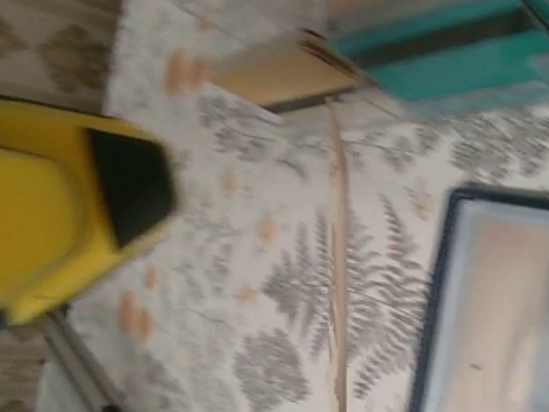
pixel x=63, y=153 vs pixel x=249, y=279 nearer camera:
Pixel x=63, y=153
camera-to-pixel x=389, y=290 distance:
28.8 cm
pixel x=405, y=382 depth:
27.2 cm
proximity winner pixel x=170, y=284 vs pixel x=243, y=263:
Pixel x=243, y=263
